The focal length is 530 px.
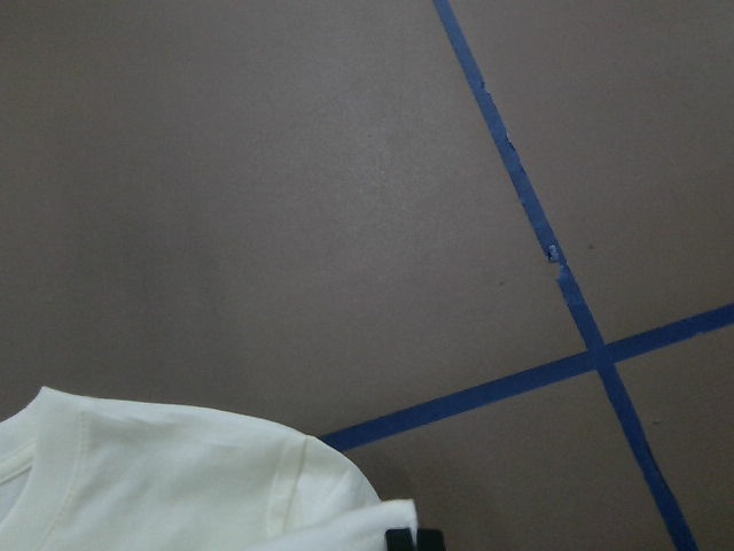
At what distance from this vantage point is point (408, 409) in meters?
0.263

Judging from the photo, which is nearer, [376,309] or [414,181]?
[376,309]

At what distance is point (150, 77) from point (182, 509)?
253 mm

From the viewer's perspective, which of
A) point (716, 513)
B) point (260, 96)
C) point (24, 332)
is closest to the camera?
point (716, 513)

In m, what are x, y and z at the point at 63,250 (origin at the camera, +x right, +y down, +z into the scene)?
(-0.169, -0.013, 0.293)

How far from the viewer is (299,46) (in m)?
0.340

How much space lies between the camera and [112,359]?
272 millimetres

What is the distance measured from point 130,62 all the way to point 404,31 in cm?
17.6

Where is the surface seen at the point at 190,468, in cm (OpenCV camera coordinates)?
(-8.4, 9.3, 25.2)

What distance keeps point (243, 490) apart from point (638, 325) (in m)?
0.214

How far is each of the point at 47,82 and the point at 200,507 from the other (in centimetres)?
27.4

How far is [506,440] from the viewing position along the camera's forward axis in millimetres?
257

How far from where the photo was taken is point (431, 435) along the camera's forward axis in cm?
25.9

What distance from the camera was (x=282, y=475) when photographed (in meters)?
0.246

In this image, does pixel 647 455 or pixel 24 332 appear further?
pixel 24 332

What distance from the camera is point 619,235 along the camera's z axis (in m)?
0.293

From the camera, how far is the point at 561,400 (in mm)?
264

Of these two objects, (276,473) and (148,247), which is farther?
(148,247)

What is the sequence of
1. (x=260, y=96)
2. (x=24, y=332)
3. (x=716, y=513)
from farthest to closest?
(x=260, y=96)
(x=24, y=332)
(x=716, y=513)

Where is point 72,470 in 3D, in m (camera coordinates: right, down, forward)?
(-0.140, 0.093, 0.250)

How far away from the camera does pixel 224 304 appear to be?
28.2 centimetres

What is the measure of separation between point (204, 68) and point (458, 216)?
0.186 metres

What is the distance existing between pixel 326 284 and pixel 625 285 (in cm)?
16.0
